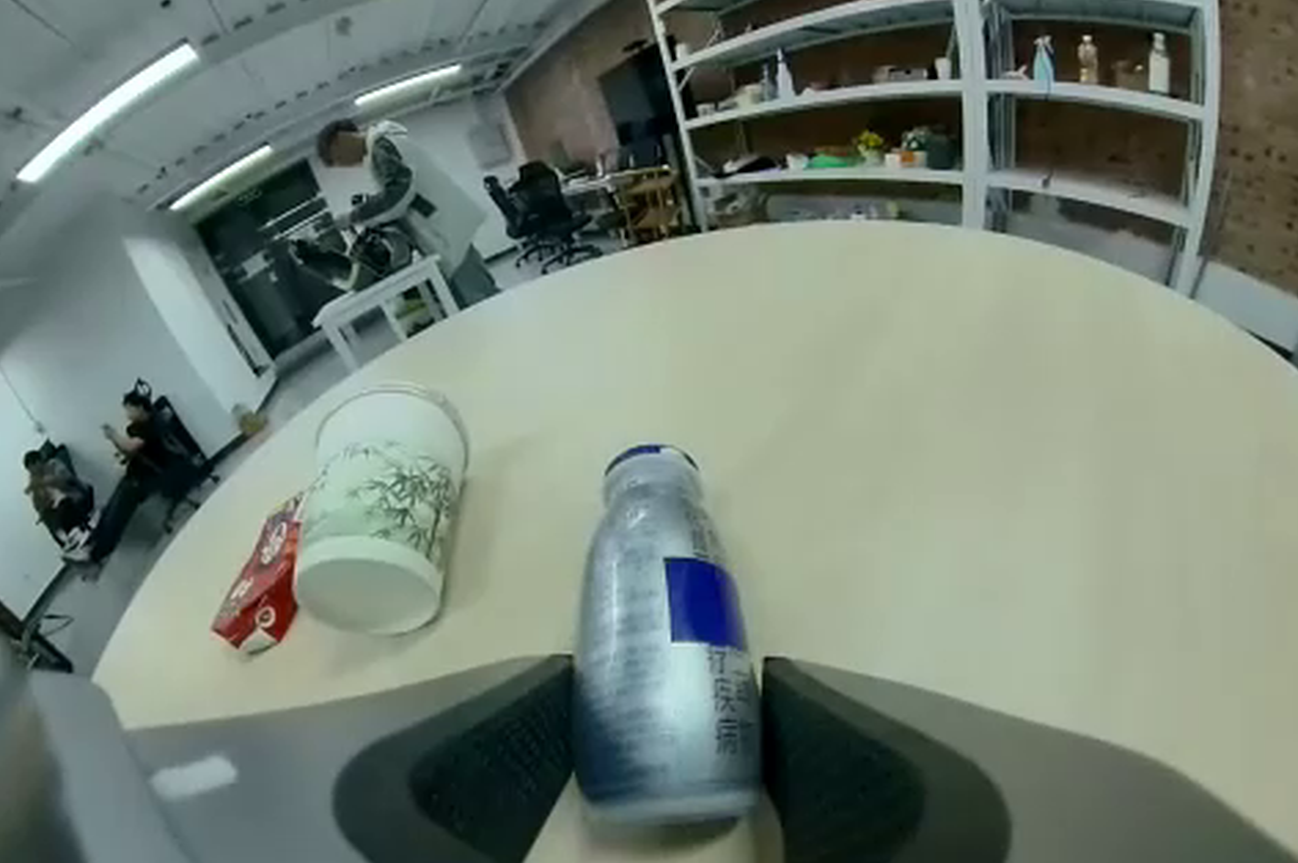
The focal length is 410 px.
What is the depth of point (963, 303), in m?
0.23
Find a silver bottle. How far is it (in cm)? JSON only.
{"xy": [666, 655], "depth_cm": 8.8}
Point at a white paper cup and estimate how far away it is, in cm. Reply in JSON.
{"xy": [386, 507], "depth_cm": 13.9}
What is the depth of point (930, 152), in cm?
158.7
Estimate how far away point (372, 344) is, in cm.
398.3
